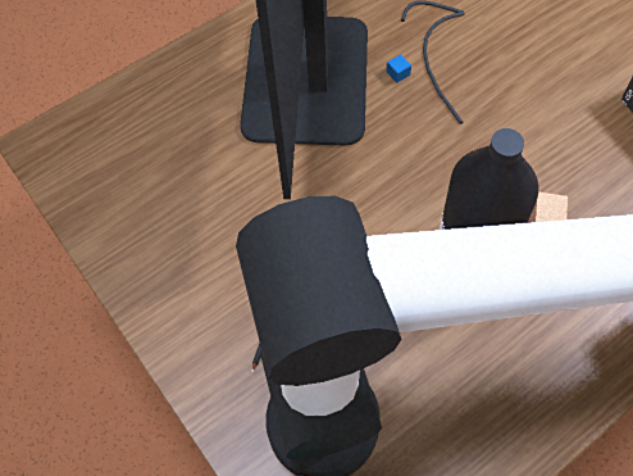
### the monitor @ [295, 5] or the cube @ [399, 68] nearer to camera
monitor

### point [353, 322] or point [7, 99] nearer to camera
point [353, 322]

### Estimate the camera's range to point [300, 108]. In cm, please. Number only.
113.1

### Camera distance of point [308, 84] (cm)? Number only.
114.8

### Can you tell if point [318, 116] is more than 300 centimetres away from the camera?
No

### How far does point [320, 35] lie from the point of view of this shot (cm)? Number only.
103.4

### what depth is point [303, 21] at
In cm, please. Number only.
101.4

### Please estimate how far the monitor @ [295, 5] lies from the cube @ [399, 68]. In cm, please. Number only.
27.7

